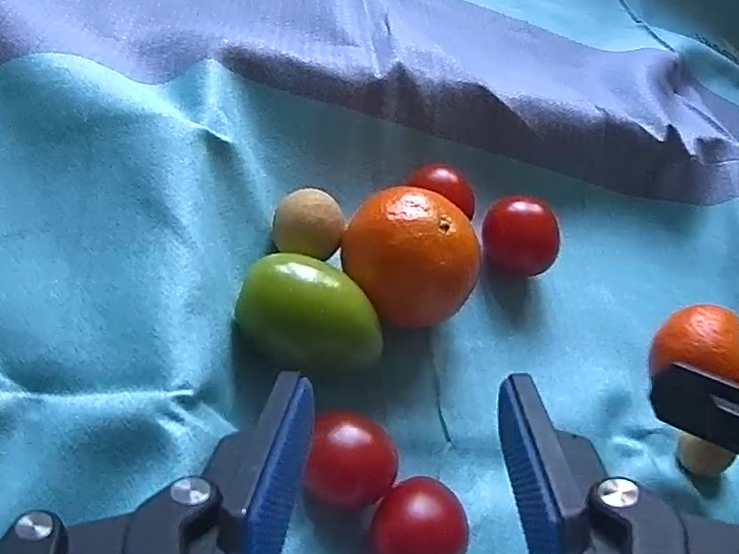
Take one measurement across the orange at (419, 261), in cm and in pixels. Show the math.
Physical size ≈ 4.4 cm
Endpoints: (370, 197), (456, 310)
Apparent size = √((456 − 370)² + (310 − 197)²) = 142 px
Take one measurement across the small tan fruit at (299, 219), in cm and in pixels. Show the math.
Physical size ≈ 2.3 cm
Endpoints: (274, 214), (343, 229)
Apparent size = √((343 − 274)² + (229 − 214)²) = 71 px
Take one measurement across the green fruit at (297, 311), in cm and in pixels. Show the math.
Physical size ≈ 4.2 cm
Endpoints: (239, 298), (380, 330)
Apparent size = √((380 − 239)² + (330 − 298)²) = 145 px
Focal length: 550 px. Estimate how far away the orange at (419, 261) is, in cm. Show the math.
Depth = focal length × physical size ÷ apparent size = 550 × 4.4 ÷ 142 = 17.0 cm
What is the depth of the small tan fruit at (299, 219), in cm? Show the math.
Depth = focal length × physical size ÷ apparent size = 550 × 2.3 ÷ 71 = 17.8 cm
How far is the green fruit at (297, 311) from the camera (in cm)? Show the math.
Depth = focal length × physical size ÷ apparent size = 550 × 4.2 ÷ 145 = 15.9 cm
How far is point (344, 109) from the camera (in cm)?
20.5
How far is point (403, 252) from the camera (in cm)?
16.1
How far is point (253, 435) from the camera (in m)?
0.094
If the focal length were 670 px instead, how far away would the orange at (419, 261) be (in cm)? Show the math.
Depth = focal length × physical size ÷ apparent size = 670 × 4.4 ÷ 142 = 20.8 cm
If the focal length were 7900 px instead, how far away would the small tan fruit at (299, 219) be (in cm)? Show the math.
Depth = focal length × physical size ÷ apparent size = 7900 × 2.3 ÷ 71 = 255.9 cm
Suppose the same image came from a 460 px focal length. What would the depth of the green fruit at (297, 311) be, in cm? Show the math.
Depth = focal length × physical size ÷ apparent size = 460 × 4.2 ÷ 145 = 13.3 cm
